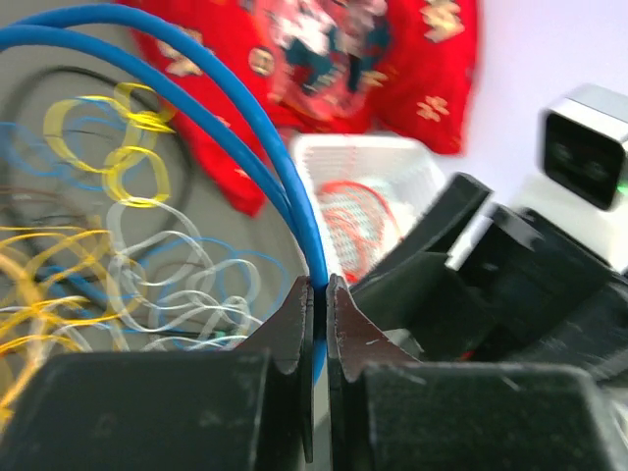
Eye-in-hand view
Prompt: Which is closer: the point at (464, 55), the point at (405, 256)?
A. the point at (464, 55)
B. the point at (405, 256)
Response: B.

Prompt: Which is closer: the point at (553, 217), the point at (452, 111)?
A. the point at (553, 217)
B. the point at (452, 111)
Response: A.

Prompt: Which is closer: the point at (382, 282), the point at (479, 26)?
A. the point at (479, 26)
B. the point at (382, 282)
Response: B.

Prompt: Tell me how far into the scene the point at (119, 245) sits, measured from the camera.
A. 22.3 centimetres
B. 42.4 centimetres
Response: B.

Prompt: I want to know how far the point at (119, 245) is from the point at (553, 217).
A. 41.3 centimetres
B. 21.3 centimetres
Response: A.

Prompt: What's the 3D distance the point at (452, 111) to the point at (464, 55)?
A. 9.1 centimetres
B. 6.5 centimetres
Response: A.

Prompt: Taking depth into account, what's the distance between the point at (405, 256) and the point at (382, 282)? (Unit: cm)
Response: 1.8 centimetres

